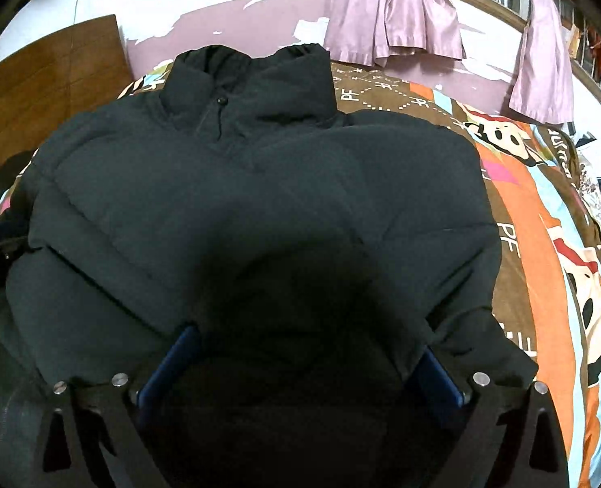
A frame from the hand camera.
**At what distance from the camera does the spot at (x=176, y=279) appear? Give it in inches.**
It's about 4.3 inches away.

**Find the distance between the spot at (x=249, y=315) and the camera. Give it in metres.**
0.097 metres or so.

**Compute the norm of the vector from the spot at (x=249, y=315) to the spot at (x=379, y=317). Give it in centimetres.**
Around 5.3 centimetres.

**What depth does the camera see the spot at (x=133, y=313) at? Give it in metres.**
That's 0.099 metres.

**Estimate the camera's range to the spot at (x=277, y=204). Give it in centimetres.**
Roughly 12.3 centimetres.

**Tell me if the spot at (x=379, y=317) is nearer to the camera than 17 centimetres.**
yes

